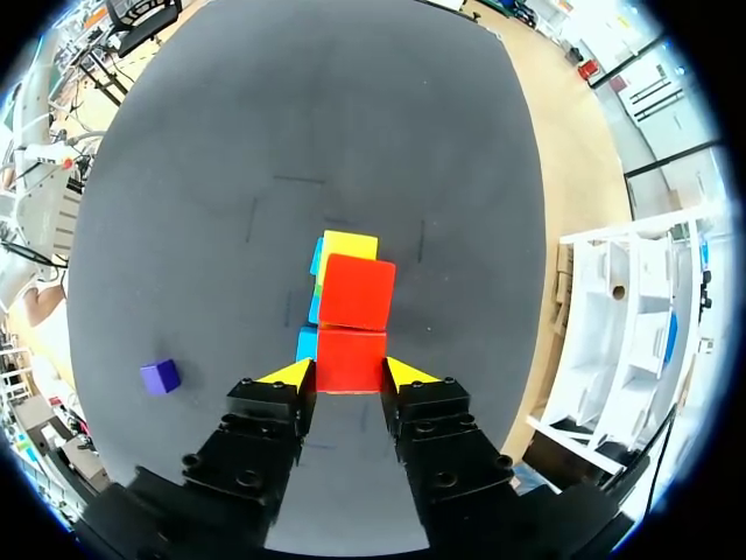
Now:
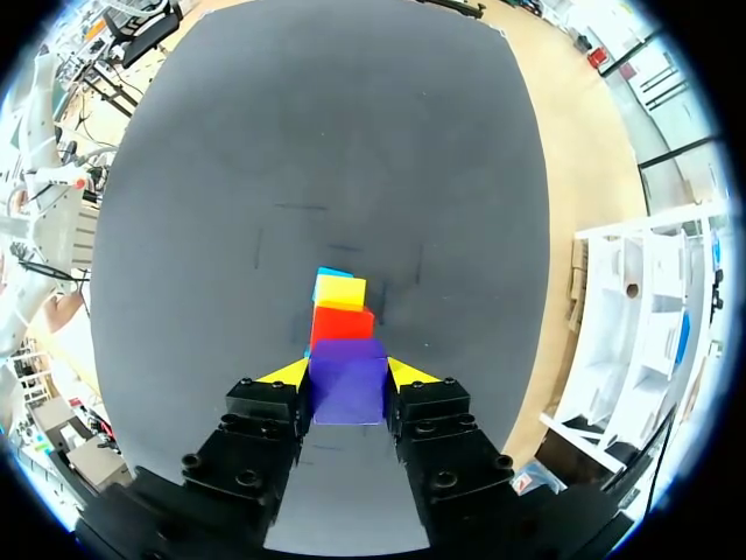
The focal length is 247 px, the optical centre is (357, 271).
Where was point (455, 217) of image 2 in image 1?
[455, 198]
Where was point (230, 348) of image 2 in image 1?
[214, 331]
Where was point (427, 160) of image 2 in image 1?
[427, 142]
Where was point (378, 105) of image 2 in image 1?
[379, 89]
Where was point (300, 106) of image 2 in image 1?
[302, 86]
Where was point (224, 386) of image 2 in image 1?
[206, 376]
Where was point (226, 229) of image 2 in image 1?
[218, 201]
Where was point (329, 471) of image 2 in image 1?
[322, 473]
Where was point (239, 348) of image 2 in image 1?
[224, 331]
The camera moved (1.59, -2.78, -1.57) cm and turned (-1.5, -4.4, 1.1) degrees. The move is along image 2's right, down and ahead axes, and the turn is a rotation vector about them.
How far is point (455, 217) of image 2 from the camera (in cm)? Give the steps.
Match in image 1: (455, 198)
Lens distortion: too large to triangulate
Estimated depth ≈ 24.3 cm
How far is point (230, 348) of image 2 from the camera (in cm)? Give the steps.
Match in image 1: (214, 331)
Lens distortion: too large to triangulate
Estimated depth ≈ 23.2 cm
